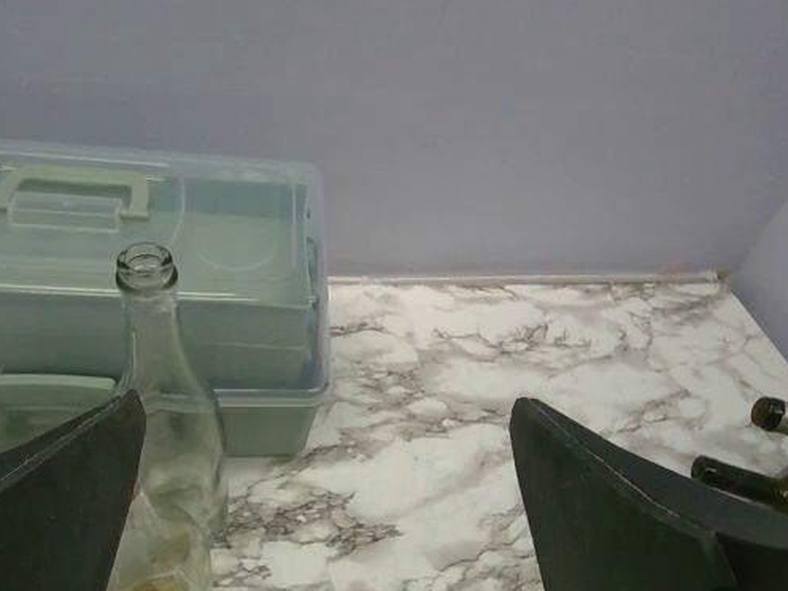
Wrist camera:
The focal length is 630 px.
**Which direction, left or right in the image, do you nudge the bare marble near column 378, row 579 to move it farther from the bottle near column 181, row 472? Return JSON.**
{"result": "right"}

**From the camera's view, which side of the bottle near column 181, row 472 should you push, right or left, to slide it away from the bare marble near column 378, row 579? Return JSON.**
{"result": "right"}

